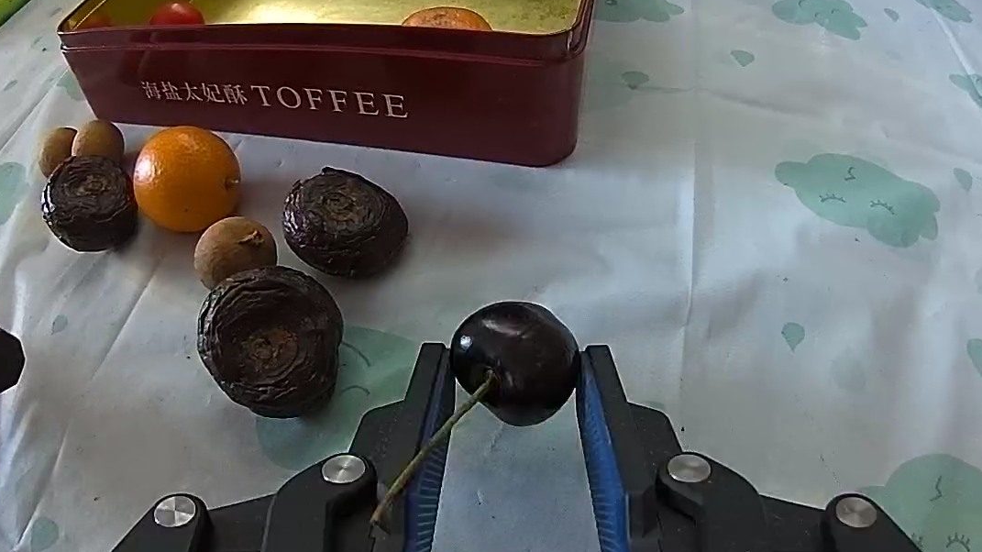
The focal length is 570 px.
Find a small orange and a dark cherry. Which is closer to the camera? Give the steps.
Small orange: at (188, 177), depth ~ 15.6 cm
Dark cherry: at (519, 342), depth ~ 11.2 cm
Comparison: 11.2 < 15.6
Closer: dark cherry
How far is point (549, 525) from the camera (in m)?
0.120
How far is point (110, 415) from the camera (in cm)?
13.0
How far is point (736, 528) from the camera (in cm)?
6.4
